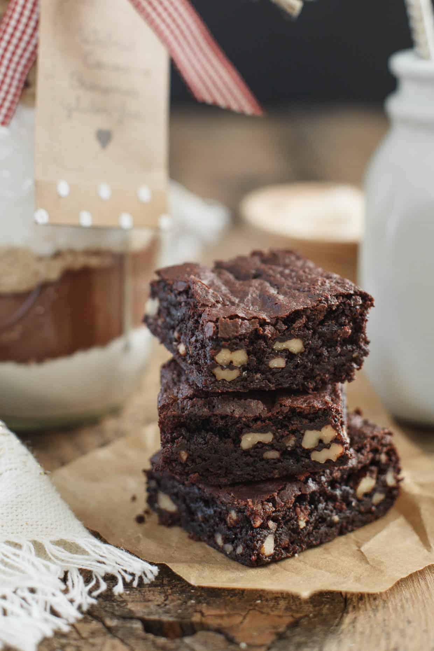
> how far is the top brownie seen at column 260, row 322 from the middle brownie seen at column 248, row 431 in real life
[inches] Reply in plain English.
Around 1.3 inches, point to point.
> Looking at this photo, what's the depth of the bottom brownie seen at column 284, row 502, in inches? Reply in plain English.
13.2 inches from the camera.
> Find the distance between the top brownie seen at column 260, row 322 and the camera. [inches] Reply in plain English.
About 12.9 inches from the camera.
